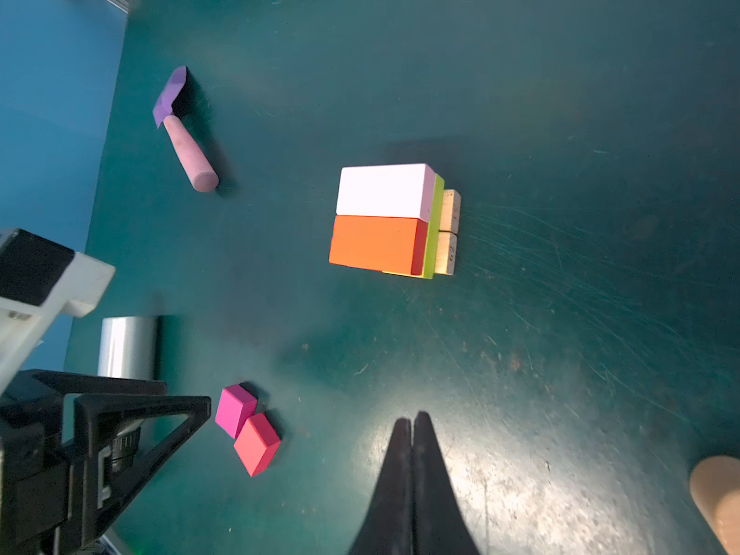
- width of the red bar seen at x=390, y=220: 2.9 centimetres
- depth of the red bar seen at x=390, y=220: 18.0 centimetres
